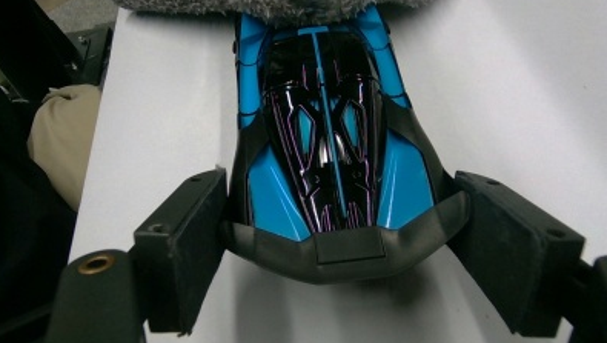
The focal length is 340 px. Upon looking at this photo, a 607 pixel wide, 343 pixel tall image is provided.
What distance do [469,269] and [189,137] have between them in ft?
0.385

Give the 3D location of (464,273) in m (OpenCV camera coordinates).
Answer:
(0.053, 0.033, 0.109)

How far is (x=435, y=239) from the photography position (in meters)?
0.074

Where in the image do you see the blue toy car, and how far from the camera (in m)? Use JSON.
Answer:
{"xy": [329, 143], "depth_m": 0.089}

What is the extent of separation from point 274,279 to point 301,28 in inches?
3.50

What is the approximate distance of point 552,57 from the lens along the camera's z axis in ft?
0.502

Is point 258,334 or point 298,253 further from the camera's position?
point 258,334

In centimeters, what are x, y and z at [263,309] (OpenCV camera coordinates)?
(-1.3, 4.5, 10.9)

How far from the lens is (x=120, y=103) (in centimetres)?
15.9

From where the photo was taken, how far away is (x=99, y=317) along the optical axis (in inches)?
1.76

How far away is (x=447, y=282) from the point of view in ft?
0.355

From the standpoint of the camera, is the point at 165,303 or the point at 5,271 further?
the point at 5,271

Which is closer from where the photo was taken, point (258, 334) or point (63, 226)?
point (258, 334)

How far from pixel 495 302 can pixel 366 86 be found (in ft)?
0.211

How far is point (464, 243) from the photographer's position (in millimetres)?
83

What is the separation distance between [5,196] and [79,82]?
1.116 metres

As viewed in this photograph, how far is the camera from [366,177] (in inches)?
3.33

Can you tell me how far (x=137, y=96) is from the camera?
6.34 inches
